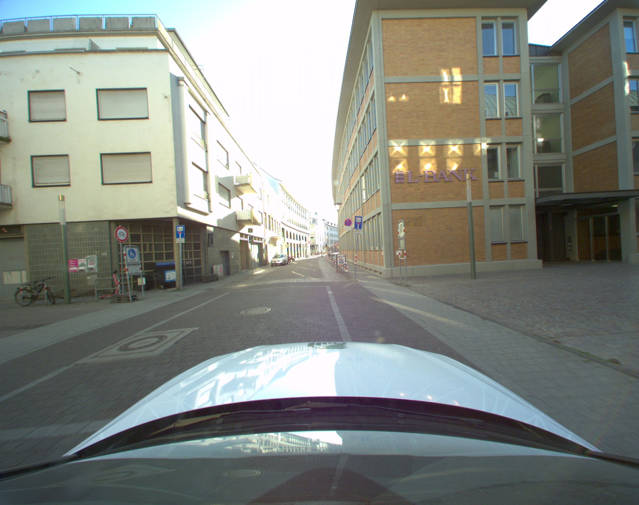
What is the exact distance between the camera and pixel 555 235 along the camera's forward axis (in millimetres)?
15848

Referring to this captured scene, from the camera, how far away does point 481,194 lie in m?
12.5

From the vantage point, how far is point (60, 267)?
11.7 m

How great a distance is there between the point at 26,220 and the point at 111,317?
1007cm

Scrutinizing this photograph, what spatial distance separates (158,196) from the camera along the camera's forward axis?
11725 millimetres

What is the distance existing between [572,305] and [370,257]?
34.1 feet

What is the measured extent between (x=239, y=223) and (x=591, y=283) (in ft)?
69.9

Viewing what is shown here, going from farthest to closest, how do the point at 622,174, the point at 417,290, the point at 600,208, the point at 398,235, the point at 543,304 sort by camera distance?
the point at 600,208 → the point at 622,174 → the point at 398,235 → the point at 417,290 → the point at 543,304

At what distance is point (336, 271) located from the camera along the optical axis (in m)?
17.0

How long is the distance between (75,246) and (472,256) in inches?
783

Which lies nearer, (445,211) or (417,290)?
(417,290)

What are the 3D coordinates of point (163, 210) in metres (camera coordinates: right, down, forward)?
(-7.86, -1.94, 11.73)

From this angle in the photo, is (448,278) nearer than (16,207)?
Yes

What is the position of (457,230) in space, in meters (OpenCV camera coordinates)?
(6.93, -1.03, 12.39)

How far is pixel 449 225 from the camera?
12.4 meters

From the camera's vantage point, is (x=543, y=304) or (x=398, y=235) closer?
(x=543, y=304)

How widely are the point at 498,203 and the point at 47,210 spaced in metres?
22.5

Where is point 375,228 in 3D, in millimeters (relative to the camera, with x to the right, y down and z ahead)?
(3135, -1359, 14464)

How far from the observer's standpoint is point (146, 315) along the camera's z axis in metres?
6.92

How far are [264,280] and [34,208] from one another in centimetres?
1144

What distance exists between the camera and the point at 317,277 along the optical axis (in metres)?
13.9

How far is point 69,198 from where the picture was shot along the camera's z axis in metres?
11.5

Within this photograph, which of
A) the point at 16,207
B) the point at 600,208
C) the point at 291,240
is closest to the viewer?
the point at 16,207
